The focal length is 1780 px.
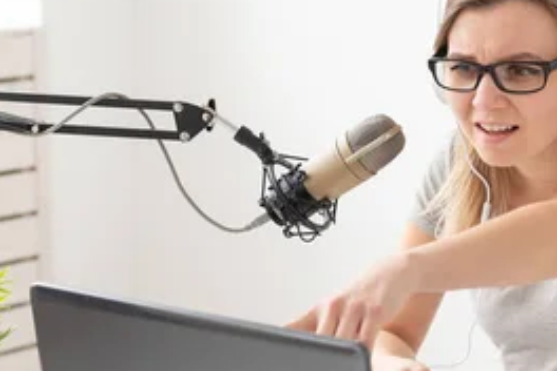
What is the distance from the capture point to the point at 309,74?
3.73 m

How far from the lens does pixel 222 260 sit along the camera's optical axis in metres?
3.97

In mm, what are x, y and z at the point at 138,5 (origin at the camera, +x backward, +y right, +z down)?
(-4001, -311, -401)

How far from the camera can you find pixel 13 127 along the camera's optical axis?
5.89 feet

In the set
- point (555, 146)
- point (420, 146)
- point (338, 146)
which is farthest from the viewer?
point (420, 146)

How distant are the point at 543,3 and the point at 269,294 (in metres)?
1.87

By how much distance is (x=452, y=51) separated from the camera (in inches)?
85.6

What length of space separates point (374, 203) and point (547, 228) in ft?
5.89

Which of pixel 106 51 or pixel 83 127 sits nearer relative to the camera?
pixel 83 127

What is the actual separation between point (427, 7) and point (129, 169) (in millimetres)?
875

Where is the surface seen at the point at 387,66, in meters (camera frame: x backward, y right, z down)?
(-3.60, 0.22, -0.24)

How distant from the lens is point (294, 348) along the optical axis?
1.42 meters

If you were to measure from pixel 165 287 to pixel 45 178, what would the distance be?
1.51 feet

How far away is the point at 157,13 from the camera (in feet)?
13.0

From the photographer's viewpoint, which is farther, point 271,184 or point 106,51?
point 106,51

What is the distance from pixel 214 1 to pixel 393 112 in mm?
523

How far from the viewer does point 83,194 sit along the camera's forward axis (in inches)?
154

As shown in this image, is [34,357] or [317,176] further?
[34,357]

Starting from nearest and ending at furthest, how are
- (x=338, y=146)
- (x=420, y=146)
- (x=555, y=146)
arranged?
(x=338, y=146), (x=555, y=146), (x=420, y=146)

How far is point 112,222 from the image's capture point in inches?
158

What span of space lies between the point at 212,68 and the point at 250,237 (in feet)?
1.25

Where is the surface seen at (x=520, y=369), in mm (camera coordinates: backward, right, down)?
(-2292, 314, 240)

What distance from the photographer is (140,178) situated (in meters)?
4.05
